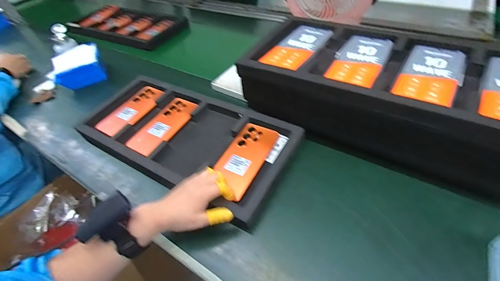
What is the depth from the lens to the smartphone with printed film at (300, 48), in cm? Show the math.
Edge pixels: (257, 60), (332, 32)
Physical size across the line of sight ≈ 15.9 cm
Size in pixels = √((332 - 257)² + (60 - 32)²) = 80 px
Focal length ≈ 250 px
Distance = focal length · physical size / size in pixels = 250 · 15.9 / 80 = 49.7 cm
